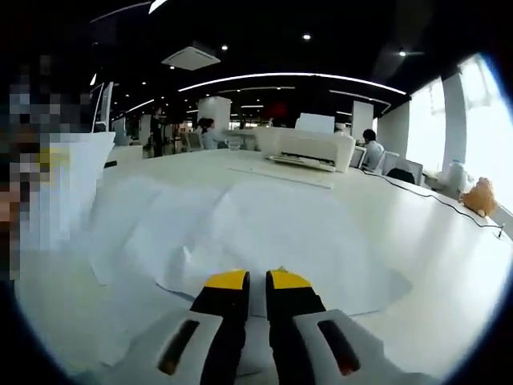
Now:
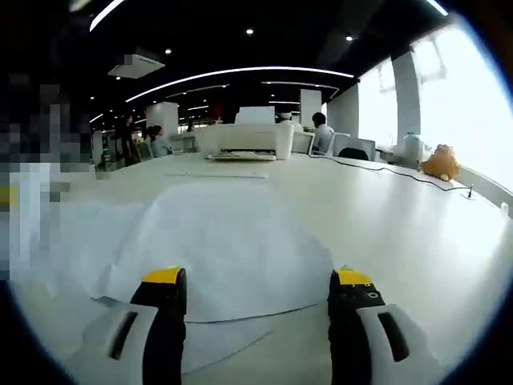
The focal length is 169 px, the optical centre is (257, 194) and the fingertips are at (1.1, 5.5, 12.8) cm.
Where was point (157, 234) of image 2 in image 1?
[230, 227]
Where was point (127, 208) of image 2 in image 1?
[194, 196]
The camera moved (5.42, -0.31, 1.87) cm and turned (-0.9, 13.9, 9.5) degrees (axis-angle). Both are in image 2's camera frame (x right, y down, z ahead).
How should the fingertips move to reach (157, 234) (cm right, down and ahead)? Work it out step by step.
Same point in image 1: (230, 227)
Lens distortion: too large to triangulate
Depth by eye ~ 16.5 cm
Right of the camera ~ -11.3 cm
Down from the camera ~ 4.5 cm
Offset = (right, down, depth) - fingertips = (-11.3, 4.5, 16.5) - (1.1, 5.5, 12.8) = (-12.4, -1.0, 3.7) cm
Between the fingers? no
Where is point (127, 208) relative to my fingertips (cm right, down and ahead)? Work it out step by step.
Same point in image 1: (194, 196)
Lens distortion: too large to triangulate
Depth by eye ~ 22.5 cm
Right of the camera ~ -22.2 cm
Down from the camera ~ 2.4 cm
Offset = (right, down, depth) - fingertips = (-22.2, 2.4, 22.5) - (1.1, 5.5, 12.8) = (-23.3, -3.1, 9.7) cm
Between the fingers? no
